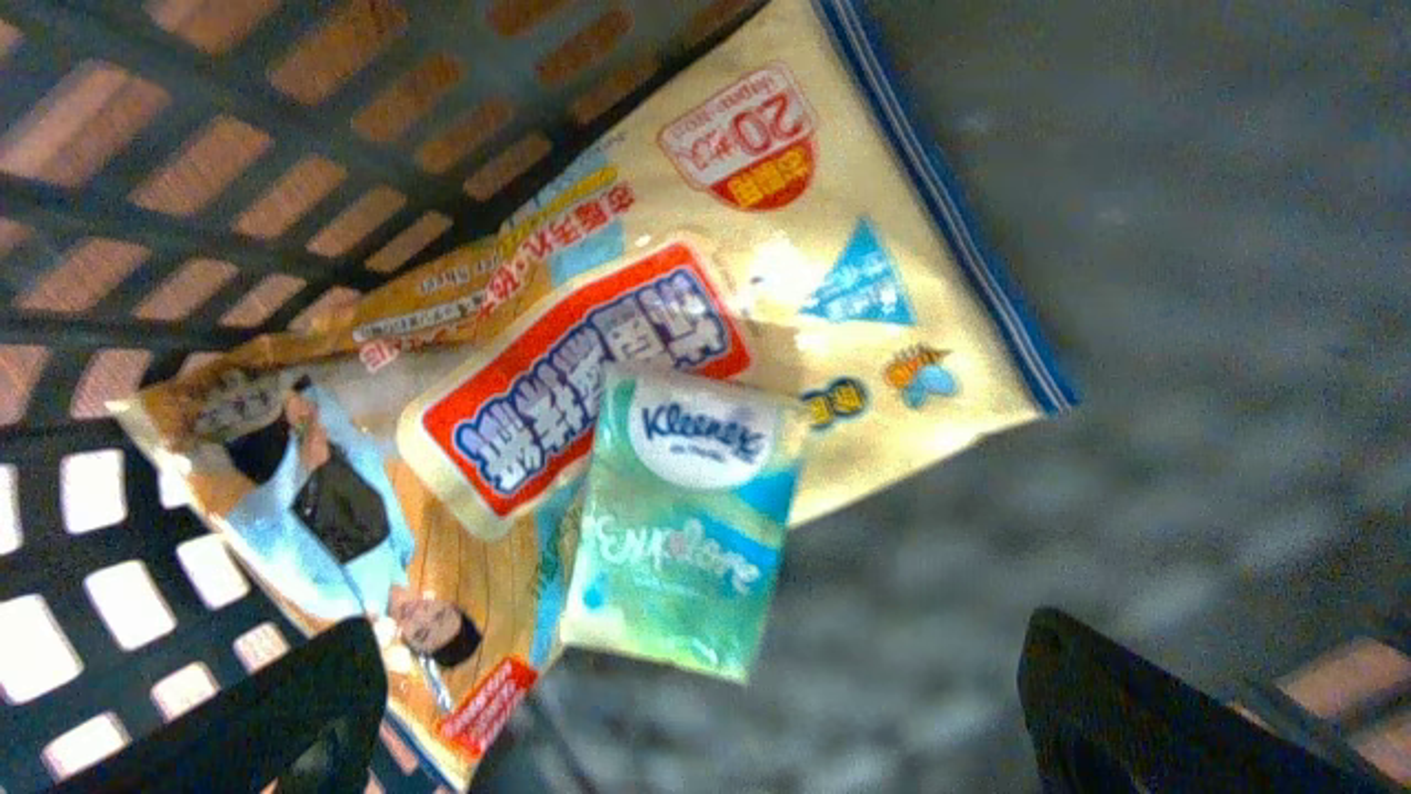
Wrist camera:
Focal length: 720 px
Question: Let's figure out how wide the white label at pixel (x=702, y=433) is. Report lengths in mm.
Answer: 24

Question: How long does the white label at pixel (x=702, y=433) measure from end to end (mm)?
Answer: 35

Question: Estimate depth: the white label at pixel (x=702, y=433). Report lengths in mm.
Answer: 174

